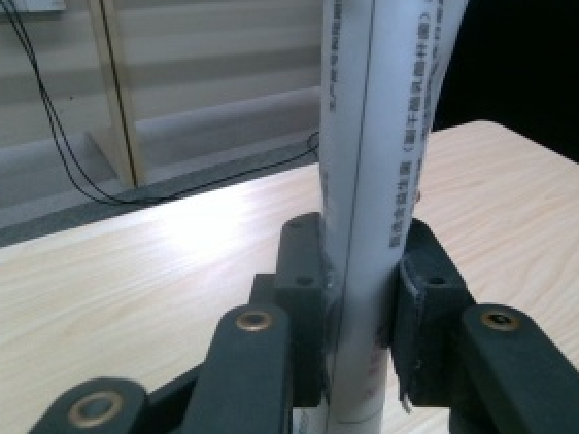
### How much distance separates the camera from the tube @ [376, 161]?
Around 7.6 cm.

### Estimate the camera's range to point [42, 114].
Around 131.9 cm.

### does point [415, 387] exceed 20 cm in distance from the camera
No.

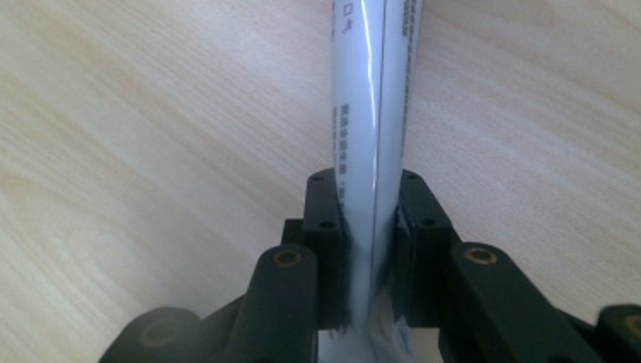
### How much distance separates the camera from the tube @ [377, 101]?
Around 7.2 cm.

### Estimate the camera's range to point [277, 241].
Around 13.9 cm.

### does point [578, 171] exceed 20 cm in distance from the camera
No.

